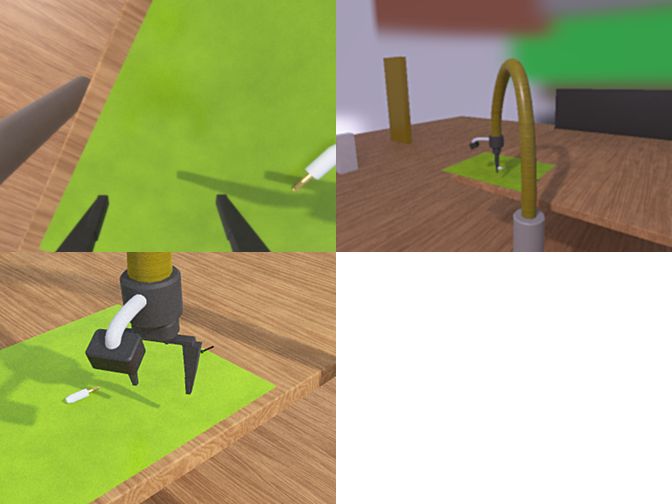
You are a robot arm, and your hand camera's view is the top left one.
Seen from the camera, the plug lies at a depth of 14.5 centimeters.
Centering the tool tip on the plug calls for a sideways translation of 11.1 centimeters to the right.
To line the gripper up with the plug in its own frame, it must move 0.4 centimeters up.
